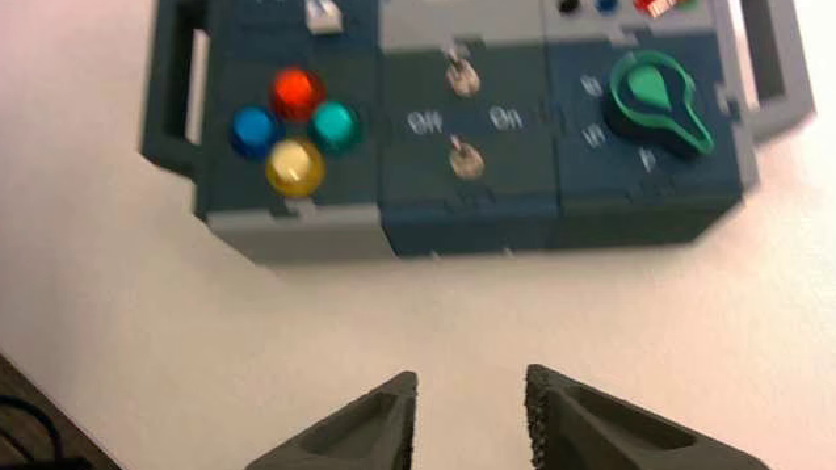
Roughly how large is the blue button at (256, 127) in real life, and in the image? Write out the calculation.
Real size ≈ 2.8 cm
Endpoints: (236, 151), (269, 113)
Size in the image = √((269 - 236)² + (151 - 113)²) = 50 px
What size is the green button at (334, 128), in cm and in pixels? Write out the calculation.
Real size ≈ 2.9 cm
Endpoints: (315, 109), (352, 145)
Size in the image = √((352 - 315)² + (145 - 109)²) = 52 px
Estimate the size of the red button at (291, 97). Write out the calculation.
Real size ≈ 3.0 cm
Endpoints: (279, 113), (311, 74)
Size in the image = √((311 - 279)² + (113 - 74)²) = 50 px
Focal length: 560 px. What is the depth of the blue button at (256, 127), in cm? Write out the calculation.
Depth = focal length × real size / size in the image = 560 × 2.8 / 50 = 31.4 cm
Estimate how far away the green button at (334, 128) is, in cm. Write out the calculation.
Depth = focal length × real size / size in the image = 560 × 2.9 / 52 = 31.2 cm
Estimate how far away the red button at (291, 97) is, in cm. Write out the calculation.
Depth = focal length × real size / size in the image = 560 × 3.0 / 50 = 33.6 cm
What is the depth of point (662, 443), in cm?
9.2
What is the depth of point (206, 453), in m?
0.37
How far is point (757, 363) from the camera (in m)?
0.36
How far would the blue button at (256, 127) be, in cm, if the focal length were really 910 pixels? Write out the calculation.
Depth = focal length × real size / size in the image = 910 × 2.8 / 50 = 51.0 cm
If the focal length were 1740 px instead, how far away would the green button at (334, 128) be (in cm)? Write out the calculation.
Depth = focal length × real size / size in the image = 1740 × 2.9 / 52 = 97.0 cm
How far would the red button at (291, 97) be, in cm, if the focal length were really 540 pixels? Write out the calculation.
Depth = focal length × real size / size in the image = 540 × 3.0 / 50 = 32.4 cm
